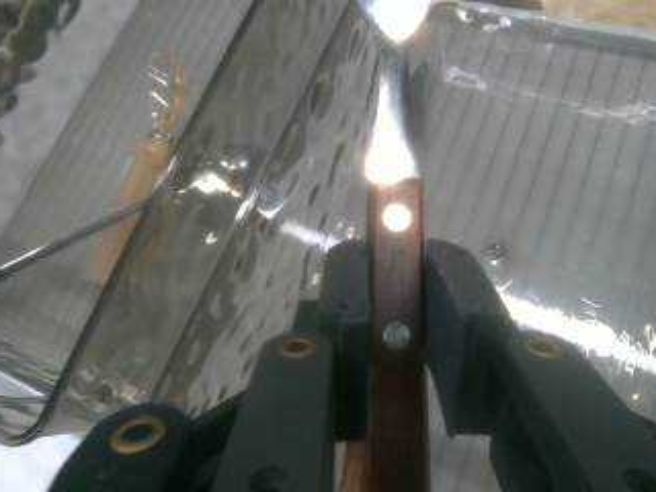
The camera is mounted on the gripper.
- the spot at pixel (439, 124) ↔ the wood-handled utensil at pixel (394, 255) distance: 0.154 m
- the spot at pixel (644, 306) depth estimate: 0.173 m
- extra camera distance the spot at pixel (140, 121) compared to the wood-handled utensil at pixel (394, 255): 0.180 m
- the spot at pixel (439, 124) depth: 0.219 m
